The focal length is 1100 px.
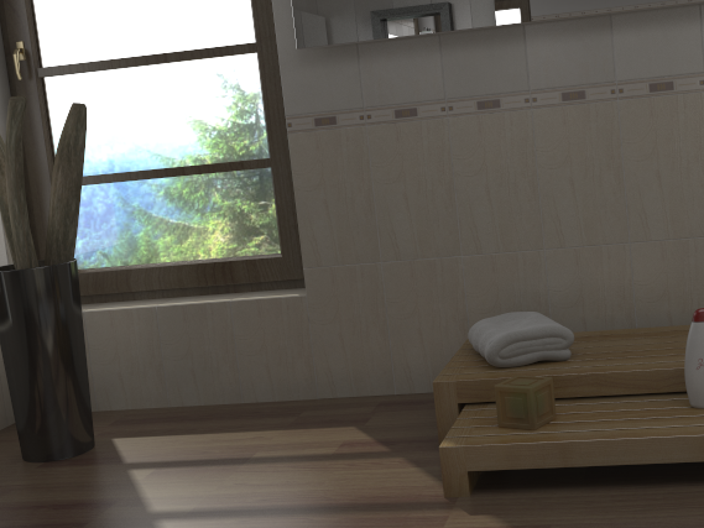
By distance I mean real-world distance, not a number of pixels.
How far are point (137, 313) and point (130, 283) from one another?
21 cm

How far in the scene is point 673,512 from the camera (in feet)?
8.49

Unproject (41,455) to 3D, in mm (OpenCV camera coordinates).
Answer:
(-1025, 637, 3779)

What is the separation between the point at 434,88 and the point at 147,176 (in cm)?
125

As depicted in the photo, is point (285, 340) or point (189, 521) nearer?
point (189, 521)

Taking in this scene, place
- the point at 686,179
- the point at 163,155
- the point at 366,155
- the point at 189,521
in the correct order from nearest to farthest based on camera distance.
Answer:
1. the point at 189,521
2. the point at 686,179
3. the point at 366,155
4. the point at 163,155

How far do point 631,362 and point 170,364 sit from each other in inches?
74.8

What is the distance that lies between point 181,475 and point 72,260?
883 mm

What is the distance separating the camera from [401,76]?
155 inches

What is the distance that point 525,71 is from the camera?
3814mm

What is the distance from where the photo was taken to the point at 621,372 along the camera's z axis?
3134mm

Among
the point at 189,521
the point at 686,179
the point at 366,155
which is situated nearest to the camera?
the point at 189,521

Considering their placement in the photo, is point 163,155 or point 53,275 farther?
point 163,155

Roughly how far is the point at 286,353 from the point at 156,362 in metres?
0.53

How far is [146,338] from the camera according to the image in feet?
14.3

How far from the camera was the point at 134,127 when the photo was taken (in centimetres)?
445

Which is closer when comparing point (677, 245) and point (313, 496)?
point (313, 496)

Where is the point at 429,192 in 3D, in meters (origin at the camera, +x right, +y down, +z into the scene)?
(0.28, -0.26, 3.97)

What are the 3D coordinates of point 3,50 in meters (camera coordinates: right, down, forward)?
(-1.38, -0.86, 4.53)

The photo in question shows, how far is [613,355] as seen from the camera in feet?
11.0

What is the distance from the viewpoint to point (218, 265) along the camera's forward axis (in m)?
4.40

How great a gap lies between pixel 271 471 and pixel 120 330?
1.27 meters

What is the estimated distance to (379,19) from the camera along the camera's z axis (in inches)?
151
